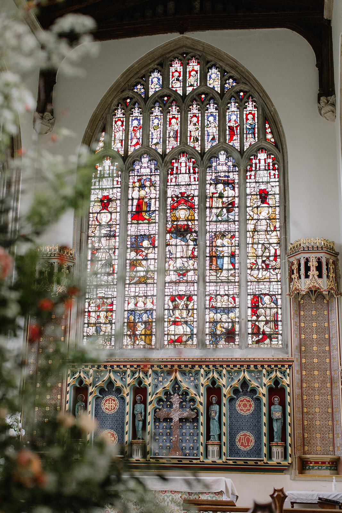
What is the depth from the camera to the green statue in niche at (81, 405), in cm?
939.1
